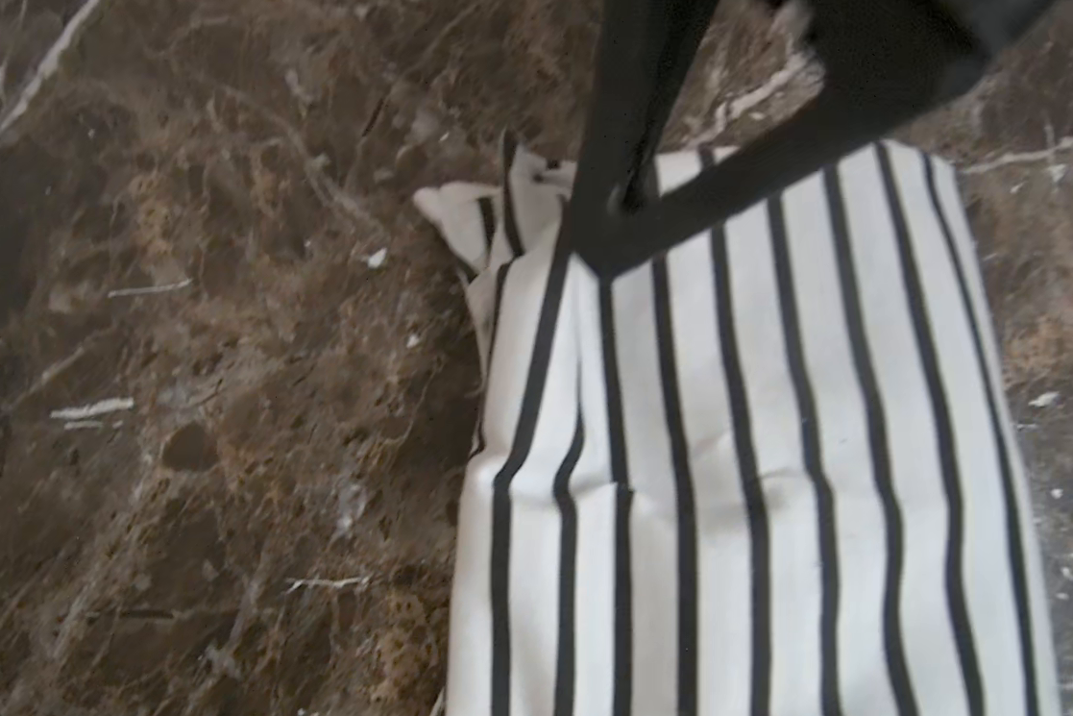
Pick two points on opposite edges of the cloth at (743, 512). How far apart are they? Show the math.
Real size ≈ 17.8 cm
Edges: (458, 525), (1029, 500)
Size in pixels = √((1029 − 458)² + (525 − 500)²) = 572 px
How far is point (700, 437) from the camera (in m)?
0.194
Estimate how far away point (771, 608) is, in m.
0.182
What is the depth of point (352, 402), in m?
0.214
